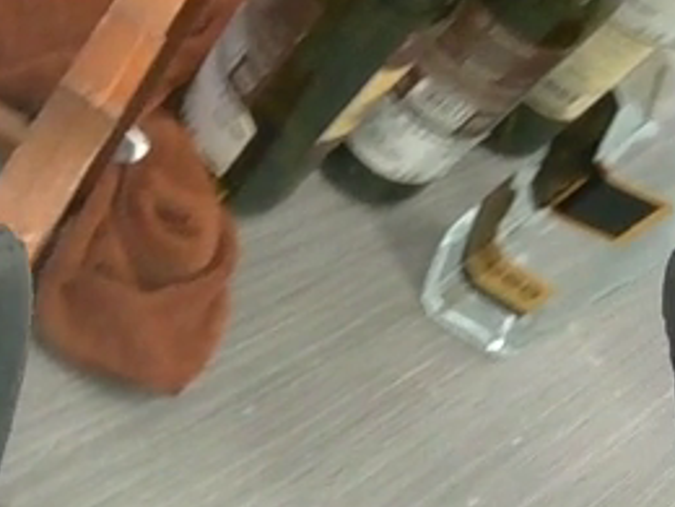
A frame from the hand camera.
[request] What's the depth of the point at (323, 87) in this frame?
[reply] Looking through the camera, the point at (323, 87) is about 0.466 meters away.
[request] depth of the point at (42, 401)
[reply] From where the picture was taken, the point at (42, 401) is about 0.489 meters away.
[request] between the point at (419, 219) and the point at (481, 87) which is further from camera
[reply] Ranking the point at (419, 219) and the point at (481, 87) by depth, the farther comes out as the point at (419, 219).
